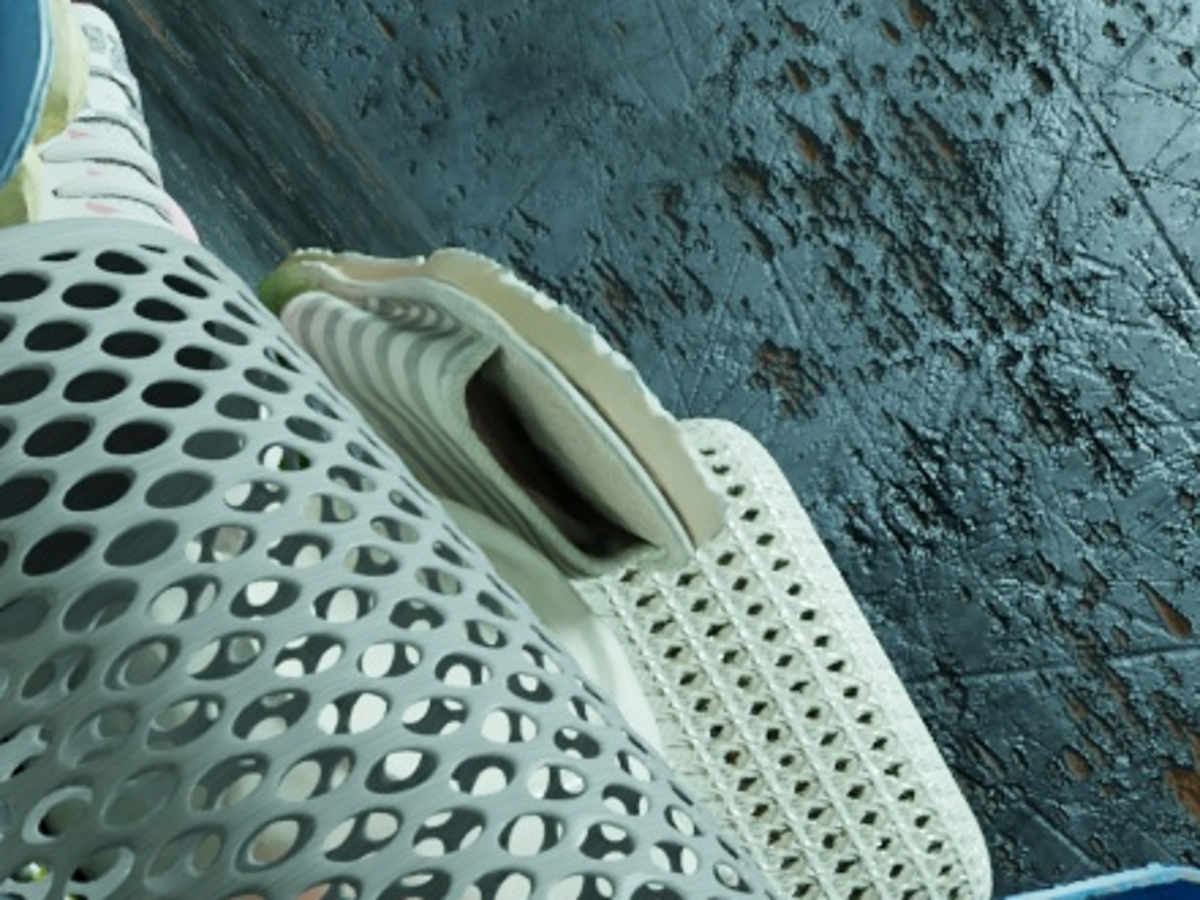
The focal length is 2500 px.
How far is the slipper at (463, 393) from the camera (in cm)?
75.6
